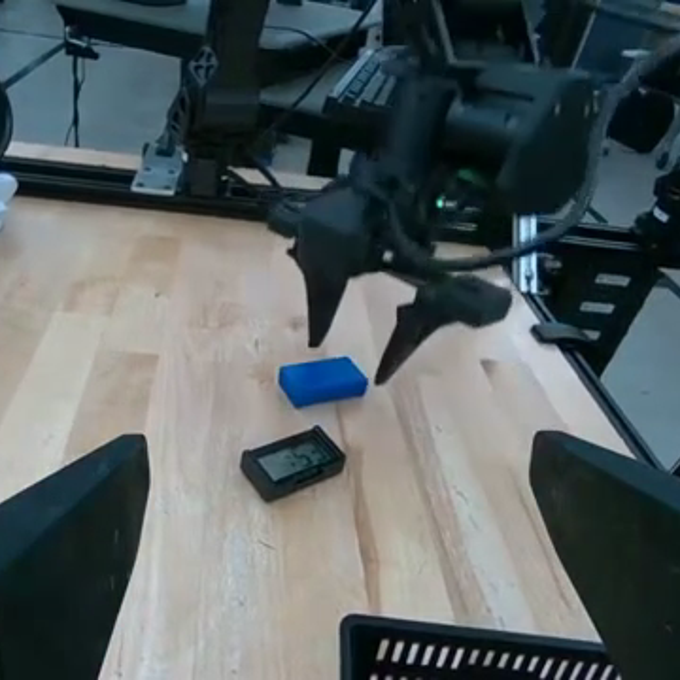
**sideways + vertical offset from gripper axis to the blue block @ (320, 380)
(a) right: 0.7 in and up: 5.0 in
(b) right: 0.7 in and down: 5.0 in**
b

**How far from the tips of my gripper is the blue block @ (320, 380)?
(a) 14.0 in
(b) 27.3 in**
a

